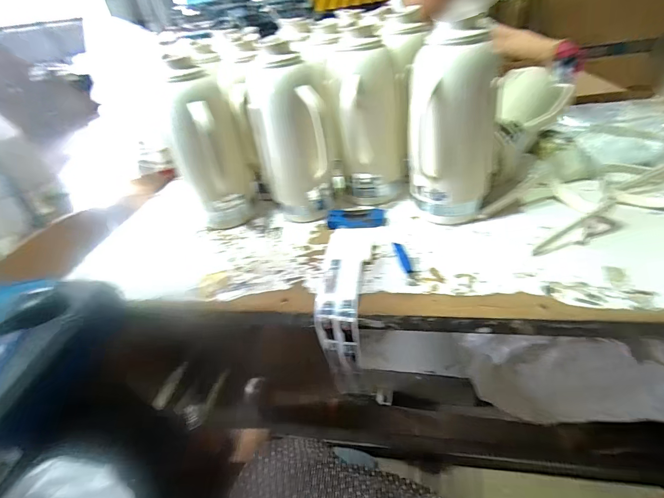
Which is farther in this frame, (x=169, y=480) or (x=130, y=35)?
(x=130, y=35)

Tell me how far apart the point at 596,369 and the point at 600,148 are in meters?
0.567

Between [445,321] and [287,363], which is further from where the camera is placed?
[287,363]

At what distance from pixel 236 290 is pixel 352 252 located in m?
0.233

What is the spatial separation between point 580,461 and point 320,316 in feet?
2.540

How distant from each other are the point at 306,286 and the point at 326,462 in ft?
0.948

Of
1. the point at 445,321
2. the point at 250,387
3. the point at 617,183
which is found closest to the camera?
the point at 445,321

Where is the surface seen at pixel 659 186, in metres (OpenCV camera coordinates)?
(0.683, -0.131, 0.728)

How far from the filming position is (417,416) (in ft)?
3.274

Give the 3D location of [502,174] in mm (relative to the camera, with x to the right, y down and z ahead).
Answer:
(377, -164, 771)

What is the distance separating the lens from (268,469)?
43.0cm

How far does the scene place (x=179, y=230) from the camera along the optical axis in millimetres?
997

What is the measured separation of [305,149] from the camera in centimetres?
74.5

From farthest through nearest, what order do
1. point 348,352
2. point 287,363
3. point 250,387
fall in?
point 287,363 → point 250,387 → point 348,352

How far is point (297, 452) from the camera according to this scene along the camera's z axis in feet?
1.496

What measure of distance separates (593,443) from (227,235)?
1.015m

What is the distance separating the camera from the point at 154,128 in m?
1.684

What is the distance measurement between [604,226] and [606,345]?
24.6 centimetres

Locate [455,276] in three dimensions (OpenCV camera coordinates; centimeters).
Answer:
(22.1, 4.9, 62.2)

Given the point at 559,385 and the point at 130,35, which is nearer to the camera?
the point at 559,385

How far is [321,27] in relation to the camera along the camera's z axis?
84.3 centimetres

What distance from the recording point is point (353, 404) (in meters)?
0.999

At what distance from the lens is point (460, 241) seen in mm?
702
